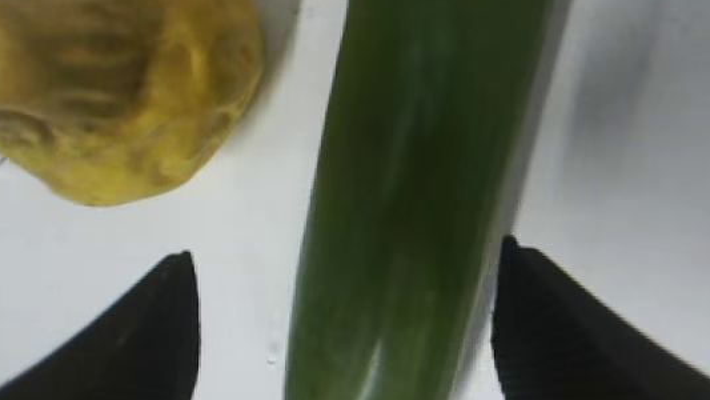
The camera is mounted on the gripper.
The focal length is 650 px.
[request] From the camera's perspective on the wrist, up or down to point at the cucumber @ (437, 166)?
[reply] Shift up.
[request] Is the cucumber @ (437, 166) on the gripper's right or left side?
[reply] Confirmed: right.
[request] how far away is the cucumber @ (437, 166) from the camera in this shot
[reply] Around 5.1 inches.
